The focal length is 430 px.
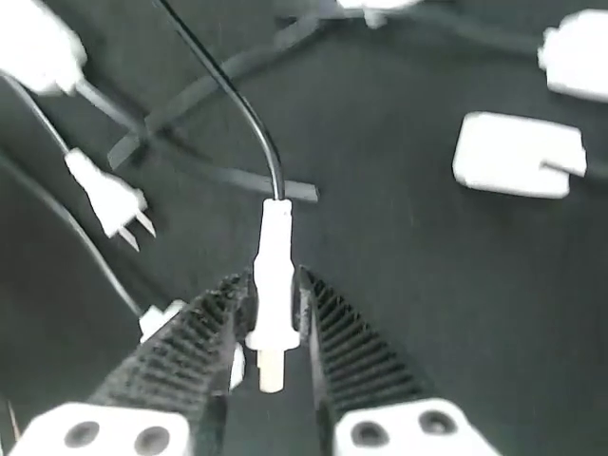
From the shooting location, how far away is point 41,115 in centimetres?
21.0

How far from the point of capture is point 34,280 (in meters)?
0.237

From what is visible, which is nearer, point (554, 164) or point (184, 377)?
point (184, 377)

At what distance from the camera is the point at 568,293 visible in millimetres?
235

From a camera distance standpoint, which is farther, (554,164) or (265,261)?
(554,164)

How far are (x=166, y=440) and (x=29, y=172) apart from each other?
197mm

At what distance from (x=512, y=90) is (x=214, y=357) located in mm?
190

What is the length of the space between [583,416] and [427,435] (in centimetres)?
24.9

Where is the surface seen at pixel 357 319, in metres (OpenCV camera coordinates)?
(0.015, 0.024, 0.108)

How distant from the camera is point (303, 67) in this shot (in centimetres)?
20.5

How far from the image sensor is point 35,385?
10.04 inches

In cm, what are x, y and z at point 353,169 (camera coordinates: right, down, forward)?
(2.8, -2.6, 21.8)

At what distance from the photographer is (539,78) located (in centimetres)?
20.5

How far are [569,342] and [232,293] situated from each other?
0.217m

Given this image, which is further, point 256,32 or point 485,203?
point 485,203

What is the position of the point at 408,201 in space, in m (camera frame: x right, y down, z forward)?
(0.057, -0.010, 0.222)

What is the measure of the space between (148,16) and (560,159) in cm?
20.0

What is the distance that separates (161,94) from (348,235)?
116mm

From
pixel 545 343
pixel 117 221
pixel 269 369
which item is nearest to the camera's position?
pixel 269 369

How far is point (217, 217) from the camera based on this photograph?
226 millimetres

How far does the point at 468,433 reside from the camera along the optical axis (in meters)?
0.074

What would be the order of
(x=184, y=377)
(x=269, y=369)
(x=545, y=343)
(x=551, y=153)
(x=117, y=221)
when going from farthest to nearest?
(x=545, y=343) → (x=117, y=221) → (x=551, y=153) → (x=269, y=369) → (x=184, y=377)

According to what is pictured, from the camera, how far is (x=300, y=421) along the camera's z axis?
10.21 inches
